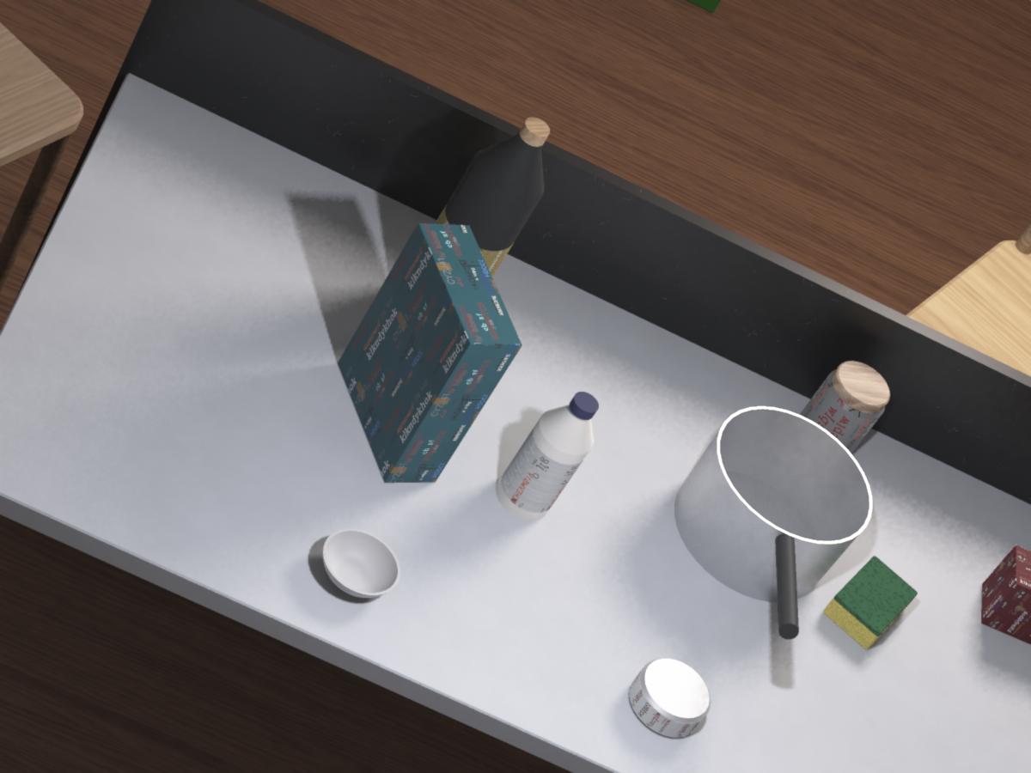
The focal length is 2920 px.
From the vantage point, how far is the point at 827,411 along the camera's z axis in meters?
3.501

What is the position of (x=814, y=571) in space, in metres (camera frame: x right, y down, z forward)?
(0.340, 0.211, 3.323)

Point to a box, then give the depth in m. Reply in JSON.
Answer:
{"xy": [428, 353], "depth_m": 3.131}

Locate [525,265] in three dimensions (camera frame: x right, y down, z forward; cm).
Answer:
(1.2, -14.7, 356.1)

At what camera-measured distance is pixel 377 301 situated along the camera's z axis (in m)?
3.226

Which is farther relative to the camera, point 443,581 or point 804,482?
point 804,482

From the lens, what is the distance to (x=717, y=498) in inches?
129.67

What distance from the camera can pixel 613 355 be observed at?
11.549 ft

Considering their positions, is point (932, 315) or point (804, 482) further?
point (932, 315)

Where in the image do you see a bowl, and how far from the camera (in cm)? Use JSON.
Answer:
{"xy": [360, 563], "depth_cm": 310.9}

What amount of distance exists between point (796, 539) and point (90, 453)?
0.794 metres

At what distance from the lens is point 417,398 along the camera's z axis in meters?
3.151

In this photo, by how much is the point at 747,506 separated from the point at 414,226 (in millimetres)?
565

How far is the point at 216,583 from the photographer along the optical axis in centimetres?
301.1

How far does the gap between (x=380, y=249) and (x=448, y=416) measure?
0.381m

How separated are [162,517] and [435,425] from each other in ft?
1.042

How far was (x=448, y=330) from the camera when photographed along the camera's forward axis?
309.5 centimetres

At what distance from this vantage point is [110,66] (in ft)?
14.930

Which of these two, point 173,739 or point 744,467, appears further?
point 173,739
